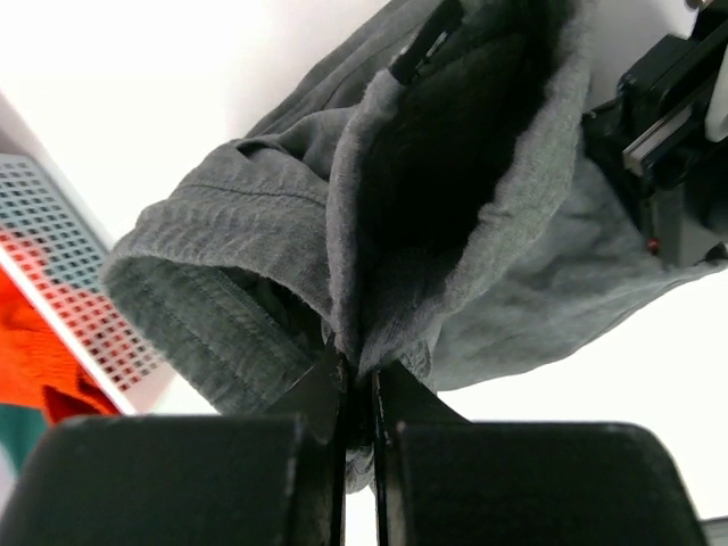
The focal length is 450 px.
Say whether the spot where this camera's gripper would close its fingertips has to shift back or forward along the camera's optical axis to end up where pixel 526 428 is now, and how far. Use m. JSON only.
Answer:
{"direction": "back", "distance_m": 0.117}

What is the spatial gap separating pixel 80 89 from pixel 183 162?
111 millimetres

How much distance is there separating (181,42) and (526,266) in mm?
290

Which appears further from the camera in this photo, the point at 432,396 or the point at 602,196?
the point at 602,196

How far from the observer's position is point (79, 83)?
371mm

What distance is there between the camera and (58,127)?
40.5 cm

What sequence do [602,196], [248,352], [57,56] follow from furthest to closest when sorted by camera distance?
[57,56]
[602,196]
[248,352]

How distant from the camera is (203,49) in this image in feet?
1.03

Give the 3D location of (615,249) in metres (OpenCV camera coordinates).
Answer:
(0.141, -0.015, 0.243)

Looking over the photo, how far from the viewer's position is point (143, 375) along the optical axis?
431 millimetres

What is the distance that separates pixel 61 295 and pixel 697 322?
503mm

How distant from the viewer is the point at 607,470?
0.03 metres

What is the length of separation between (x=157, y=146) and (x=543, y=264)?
0.32 meters

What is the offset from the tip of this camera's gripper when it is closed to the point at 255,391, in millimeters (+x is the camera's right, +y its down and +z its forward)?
(-39, 25, 14)

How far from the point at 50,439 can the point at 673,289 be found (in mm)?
316

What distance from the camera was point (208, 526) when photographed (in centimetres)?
2.9

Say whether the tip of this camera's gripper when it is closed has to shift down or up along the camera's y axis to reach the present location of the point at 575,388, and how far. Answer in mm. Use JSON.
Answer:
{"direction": "down", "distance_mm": 65}

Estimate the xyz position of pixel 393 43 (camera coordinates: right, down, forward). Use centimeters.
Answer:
(1.7, -13.5, 25.2)

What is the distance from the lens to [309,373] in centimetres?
9.8

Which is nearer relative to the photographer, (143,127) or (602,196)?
(602,196)

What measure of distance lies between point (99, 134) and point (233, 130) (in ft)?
0.49

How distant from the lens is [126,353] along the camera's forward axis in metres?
0.42

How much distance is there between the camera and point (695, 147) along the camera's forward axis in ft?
0.48

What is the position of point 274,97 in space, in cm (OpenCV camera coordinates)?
(-6.3, -12.7, 31.0)

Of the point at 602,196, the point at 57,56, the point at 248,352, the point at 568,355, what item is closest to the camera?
the point at 248,352

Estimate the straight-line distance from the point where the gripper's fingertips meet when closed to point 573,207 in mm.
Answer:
163

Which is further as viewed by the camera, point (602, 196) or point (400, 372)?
point (602, 196)
